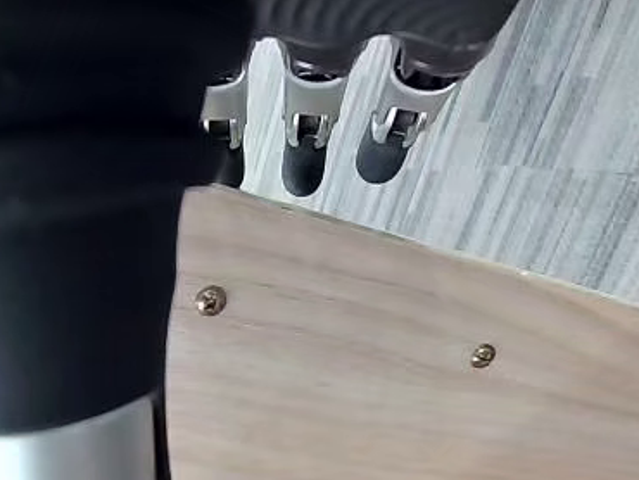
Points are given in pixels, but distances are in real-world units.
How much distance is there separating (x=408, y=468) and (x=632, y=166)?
0.784m

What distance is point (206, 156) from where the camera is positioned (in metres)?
0.062

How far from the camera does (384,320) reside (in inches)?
7.36

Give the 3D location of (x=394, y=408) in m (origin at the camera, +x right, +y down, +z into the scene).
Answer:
(0.030, 0.066, 0.205)

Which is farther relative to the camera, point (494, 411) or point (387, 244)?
point (494, 411)

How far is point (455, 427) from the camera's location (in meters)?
0.220

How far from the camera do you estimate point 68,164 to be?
0.047 metres

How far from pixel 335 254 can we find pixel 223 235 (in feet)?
0.118

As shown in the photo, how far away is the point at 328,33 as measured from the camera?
88 mm

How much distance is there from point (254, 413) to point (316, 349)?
31 mm

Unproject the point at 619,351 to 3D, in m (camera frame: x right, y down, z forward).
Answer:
(0.119, 0.046, 0.227)

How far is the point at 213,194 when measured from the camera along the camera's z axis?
0.517 feet

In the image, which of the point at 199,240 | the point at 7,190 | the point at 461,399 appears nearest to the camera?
the point at 7,190

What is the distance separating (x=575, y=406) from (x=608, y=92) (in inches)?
30.21

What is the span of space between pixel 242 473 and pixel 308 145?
118mm

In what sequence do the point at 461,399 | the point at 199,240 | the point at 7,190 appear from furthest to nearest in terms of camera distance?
the point at 461,399 > the point at 199,240 > the point at 7,190

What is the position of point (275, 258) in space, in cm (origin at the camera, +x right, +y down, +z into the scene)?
(-1.4, 0.6, 16.5)

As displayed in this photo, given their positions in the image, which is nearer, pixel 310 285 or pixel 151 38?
pixel 151 38

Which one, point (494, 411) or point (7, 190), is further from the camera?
point (494, 411)

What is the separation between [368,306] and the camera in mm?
181

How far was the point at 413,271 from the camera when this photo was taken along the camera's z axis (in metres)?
0.182

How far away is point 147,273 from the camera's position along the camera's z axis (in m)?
0.058
